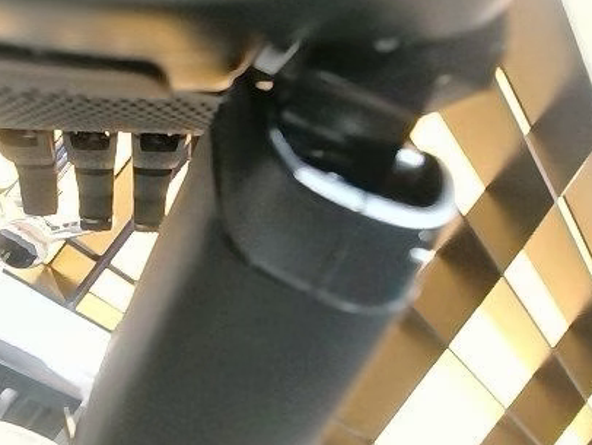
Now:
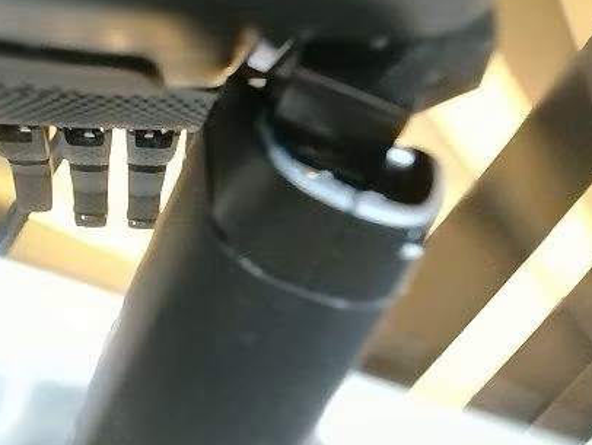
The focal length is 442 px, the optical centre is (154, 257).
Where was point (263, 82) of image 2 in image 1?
on the gripper
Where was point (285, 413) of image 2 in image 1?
on the gripper
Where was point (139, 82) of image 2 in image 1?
on the gripper
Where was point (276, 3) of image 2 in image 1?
on the gripper
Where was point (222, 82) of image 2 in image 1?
on the gripper
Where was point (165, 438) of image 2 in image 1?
on the gripper
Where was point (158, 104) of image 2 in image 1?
on the gripper
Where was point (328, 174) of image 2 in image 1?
on the gripper
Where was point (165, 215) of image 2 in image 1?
on the gripper
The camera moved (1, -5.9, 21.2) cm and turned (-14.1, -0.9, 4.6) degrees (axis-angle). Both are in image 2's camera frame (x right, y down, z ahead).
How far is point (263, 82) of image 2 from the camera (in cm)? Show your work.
Same point in image 1: it moves with the camera, so can't triangulate
Estimated depth ≈ 5.4 cm
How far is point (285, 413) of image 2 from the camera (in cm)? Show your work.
Same point in image 1: it moves with the camera, so can't triangulate
Estimated depth ≈ 6.3 cm
